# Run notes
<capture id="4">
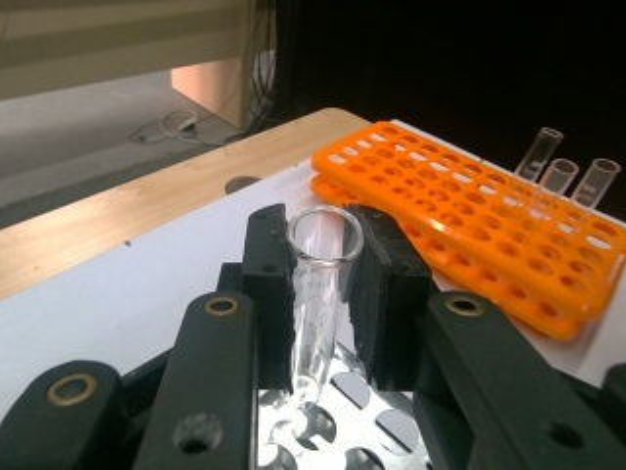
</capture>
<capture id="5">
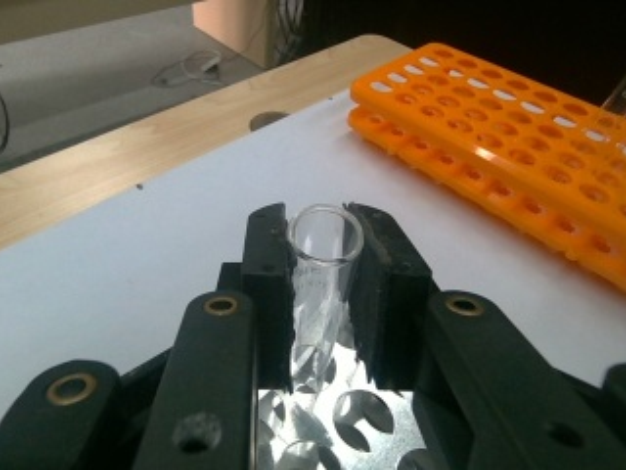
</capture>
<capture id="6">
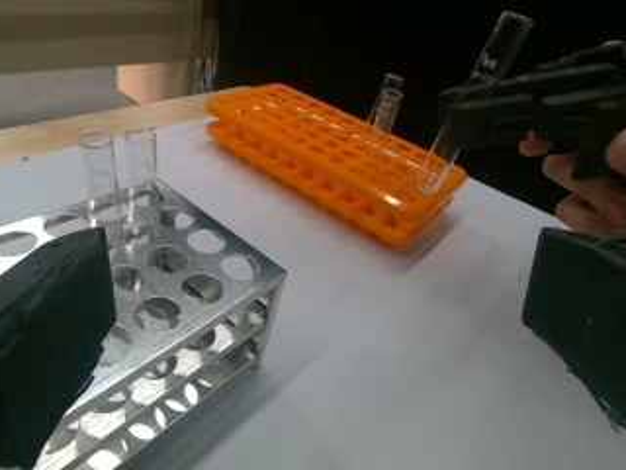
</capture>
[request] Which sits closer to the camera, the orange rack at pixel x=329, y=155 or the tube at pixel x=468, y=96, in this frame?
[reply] Should be the tube.
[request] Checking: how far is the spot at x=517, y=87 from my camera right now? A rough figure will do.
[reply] The spot at x=517, y=87 sits about 24 centimetres away.
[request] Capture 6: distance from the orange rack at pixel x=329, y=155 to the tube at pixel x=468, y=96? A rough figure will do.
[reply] Best guess: 17 centimetres.
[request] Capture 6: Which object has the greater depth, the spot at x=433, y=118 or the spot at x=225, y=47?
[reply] the spot at x=225, y=47
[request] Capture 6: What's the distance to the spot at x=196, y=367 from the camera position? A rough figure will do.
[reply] It's about 18 centimetres away.
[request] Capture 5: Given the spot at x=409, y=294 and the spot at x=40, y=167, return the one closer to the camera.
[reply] The spot at x=409, y=294 is nearer.
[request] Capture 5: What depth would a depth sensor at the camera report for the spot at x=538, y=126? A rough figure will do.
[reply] That's 31 centimetres.
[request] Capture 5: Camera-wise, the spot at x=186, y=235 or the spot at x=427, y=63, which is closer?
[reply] Should be the spot at x=186, y=235.
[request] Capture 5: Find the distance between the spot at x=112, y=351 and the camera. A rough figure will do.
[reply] About 21 centimetres from the camera.
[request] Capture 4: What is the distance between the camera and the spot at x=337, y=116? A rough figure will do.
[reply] The spot at x=337, y=116 sits about 61 centimetres away.
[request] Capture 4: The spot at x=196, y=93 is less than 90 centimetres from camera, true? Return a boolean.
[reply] false
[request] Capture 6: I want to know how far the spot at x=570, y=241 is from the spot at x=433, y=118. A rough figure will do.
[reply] About 112 centimetres apart.
